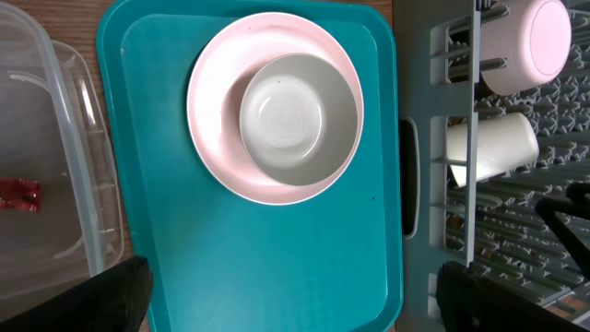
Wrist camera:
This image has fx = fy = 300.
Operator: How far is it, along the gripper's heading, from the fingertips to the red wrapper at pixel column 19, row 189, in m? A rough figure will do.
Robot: 0.12m from the fingertips.
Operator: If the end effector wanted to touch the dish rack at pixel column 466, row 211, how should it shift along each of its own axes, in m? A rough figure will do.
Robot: Shift 0.18m right, 0.11m down and 0.19m forward.
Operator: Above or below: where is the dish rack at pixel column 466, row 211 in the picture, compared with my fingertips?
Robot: The dish rack at pixel column 466, row 211 appears above the fingertips in the picture.
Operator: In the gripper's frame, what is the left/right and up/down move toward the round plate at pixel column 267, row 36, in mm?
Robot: Go 28mm left and 58mm up.
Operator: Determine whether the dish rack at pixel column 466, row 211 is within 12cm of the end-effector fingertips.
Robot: no
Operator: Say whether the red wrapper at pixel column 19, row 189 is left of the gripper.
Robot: yes
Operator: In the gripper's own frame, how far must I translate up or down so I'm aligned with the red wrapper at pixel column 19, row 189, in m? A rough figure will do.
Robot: The gripper should go 0.04m down.
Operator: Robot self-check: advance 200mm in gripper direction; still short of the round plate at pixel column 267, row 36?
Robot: yes
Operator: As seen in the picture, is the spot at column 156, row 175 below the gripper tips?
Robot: No.
